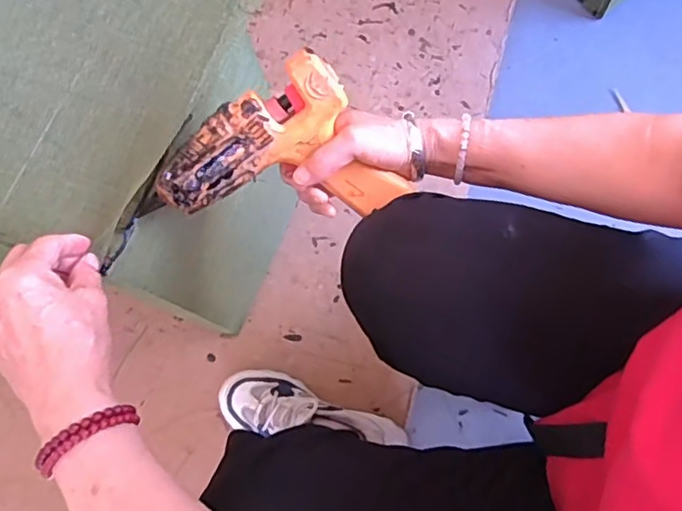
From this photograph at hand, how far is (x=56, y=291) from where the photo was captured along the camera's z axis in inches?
14.78

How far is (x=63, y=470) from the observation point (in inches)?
13.30

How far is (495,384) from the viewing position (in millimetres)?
449

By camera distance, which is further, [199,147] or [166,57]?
[166,57]

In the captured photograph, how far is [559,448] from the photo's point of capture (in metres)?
0.44

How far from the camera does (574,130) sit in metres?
0.43

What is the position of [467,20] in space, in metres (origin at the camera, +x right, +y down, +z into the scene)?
(0.208, -0.387, 0.932)

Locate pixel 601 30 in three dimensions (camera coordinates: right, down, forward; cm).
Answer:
(42.5, -36.7, 91.2)

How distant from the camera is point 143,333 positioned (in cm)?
89.0

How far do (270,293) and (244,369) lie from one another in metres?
0.11

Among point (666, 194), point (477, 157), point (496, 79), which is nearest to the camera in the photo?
point (666, 194)

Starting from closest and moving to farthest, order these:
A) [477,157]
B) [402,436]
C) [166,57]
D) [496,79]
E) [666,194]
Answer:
[666,194] < [477,157] < [166,57] < [402,436] < [496,79]

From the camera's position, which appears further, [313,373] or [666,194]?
[313,373]

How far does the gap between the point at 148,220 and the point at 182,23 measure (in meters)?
0.17

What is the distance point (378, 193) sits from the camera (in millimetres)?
476

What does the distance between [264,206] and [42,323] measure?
0.43 m

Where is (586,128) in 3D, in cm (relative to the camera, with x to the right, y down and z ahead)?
(18.5, -9.5, 42.5)

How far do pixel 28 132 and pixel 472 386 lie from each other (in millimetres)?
415

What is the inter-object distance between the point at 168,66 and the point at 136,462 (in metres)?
0.32

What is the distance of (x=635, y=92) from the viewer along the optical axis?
88.4cm

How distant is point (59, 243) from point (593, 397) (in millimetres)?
392

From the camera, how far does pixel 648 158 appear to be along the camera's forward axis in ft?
1.34
